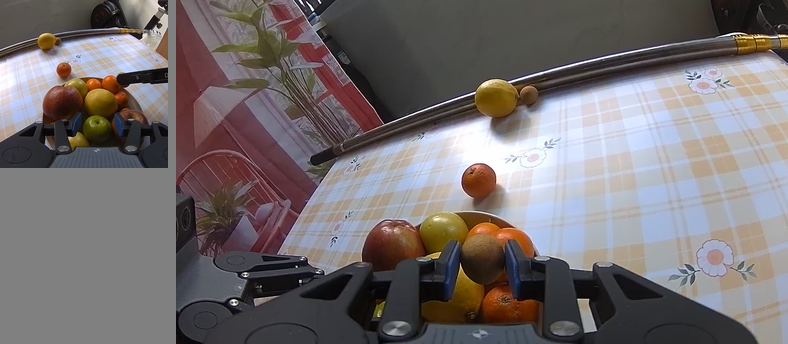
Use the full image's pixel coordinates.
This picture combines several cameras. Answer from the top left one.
<question>How much jaw opening does the green apple near column 97, row 128 require? Use a full sentence.</question>
<answer>From the image, the width of the green apple near column 97, row 128 is estimated at 43 mm.</answer>
<question>Length of the straight line joining the green apple near column 97, row 128 and the exercise bike near column 115, row 14? Use a full sentence.</question>
<answer>The vector from the green apple near column 97, row 128 to the exercise bike near column 115, row 14 has a length of 1198 mm.</answer>
<question>what is distance of the exercise bike near column 115, row 14 to the camera
Use a full sentence.</question>
<answer>The camera depth at the exercise bike near column 115, row 14 is 1010 mm.</answer>
<question>In this picture, how far from the camera is the mandarin near column 110, row 83? Use a full sentence.</question>
<answer>The camera sees the mandarin near column 110, row 83 at a depth of 235 mm.</answer>
